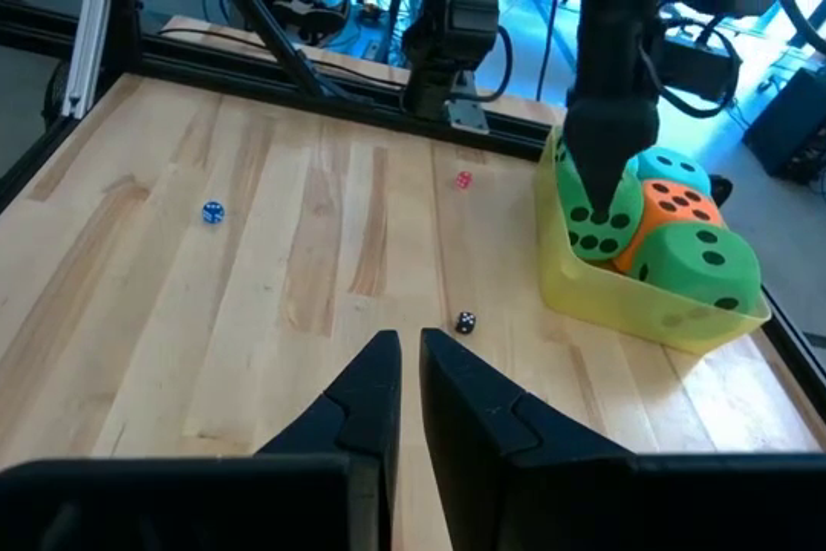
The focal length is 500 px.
(1) How much jaw opening does the dice located at (x=696, y=259) require?
[1] 68mm
[2] 46mm
Solution: 1
(2) So how far away from us is the translucent yellow tray located at (x=586, y=291) in this picture?
[1] 450mm
[2] 216mm
Solution: 1
(3) Looking at this photo, what's the depth of the dice located at (x=696, y=259)?
[1] 698mm
[2] 423mm
[3] 1151mm
Solution: 2
